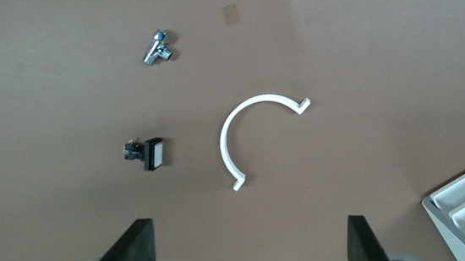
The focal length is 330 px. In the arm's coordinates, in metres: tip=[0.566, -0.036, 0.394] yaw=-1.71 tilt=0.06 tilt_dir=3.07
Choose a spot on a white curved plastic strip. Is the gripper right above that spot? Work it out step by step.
White curved plastic strip: at (298, 108)
Spot straight below the gripper: (266, 101)
Offset right in the picture ≈ 0.053 m
Offset up in the picture ≈ -0.010 m
Picture right, in the arm's axes = (cos(yaw), sin(yaw)) = (cos(-1.71), sin(-1.71)) = (-0.139, -0.990)
Picture up, in the arm's axes = (-sin(yaw), cos(yaw)) = (0.990, -0.139)
Move = offset right × picture right + offset up × picture up = 0.053 × (-0.139, -0.990) + (-0.010) × (0.990, -0.139) = (-0.017, -0.051) m
Goal = tip + move = (0.566, -0.036) + (-0.017, -0.051) = (0.549, -0.087) m
Distance to move = √((-0.017)² + (-0.051)²) = 0.054 m
Lined up (within 0.02 m)? 0.054 ≥ 0.02, so no
